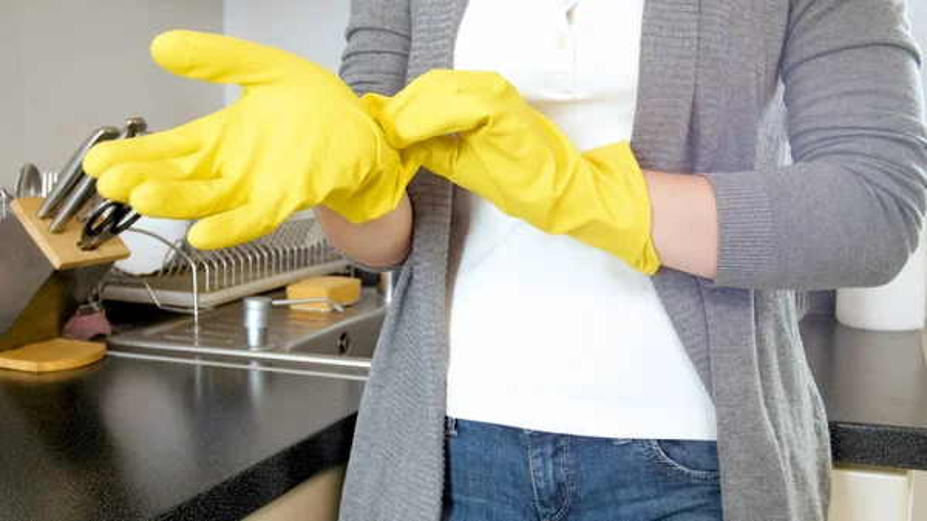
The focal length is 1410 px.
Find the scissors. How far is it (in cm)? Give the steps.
Pixel: (107, 224)
Opposite edges: (78, 245), (130, 207)
Apparent size = sqrt((130 - 78)^2 + (245 - 207)^2) = 64 px
True size: about 6.5 cm
Depth = focal length * true size / apparent size = 1410 * 6.5 / 64 = 143.2 cm
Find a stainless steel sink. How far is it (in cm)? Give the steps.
Pixel: (281, 340)
Opposite edges: (108, 343), (377, 337)
Apparent size = sqrt((377 - 108)^2 + (343 - 337)^2) = 269 px
True size: about 30.6 cm
Depth = focal length * true size / apparent size = 1410 * 30.6 / 269 = 160.4 cm
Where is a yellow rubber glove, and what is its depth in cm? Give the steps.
Pixel: (254, 146)
Opposite edges: (87, 155), (414, 164)
Apparent size = sqrt((414 - 87)^2 + (164 - 155)^2) = 327 px
True size: about 23.6 cm
Depth = focal length * true size / apparent size = 1410 * 23.6 / 327 = 101.8 cm
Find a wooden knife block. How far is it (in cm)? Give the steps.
Pixel: (65, 240)
Opposite edges: (13, 212), (112, 263)
Apparent size = sqrt((112 - 13)^2 + (263 - 212)^2) = 111 px
True size: about 11.3 cm
Depth = focal length * true size / apparent size = 1410 * 11.3 / 111 = 143.5 cm
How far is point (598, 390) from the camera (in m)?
1.112
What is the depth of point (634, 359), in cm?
111.1
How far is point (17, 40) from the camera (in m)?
1.706
